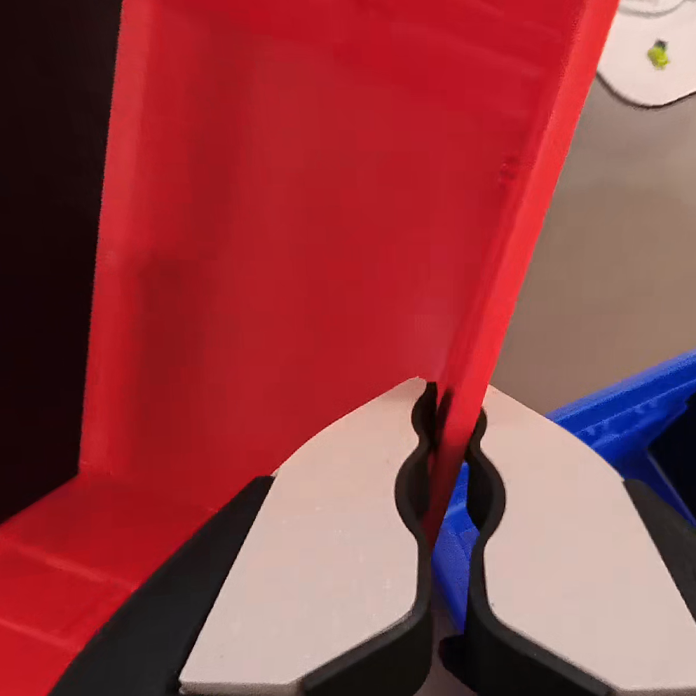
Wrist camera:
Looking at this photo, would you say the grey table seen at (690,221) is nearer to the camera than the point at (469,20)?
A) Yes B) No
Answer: B
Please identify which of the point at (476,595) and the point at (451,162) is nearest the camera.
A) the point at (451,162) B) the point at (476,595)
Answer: B
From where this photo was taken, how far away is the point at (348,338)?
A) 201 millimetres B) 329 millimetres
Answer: A
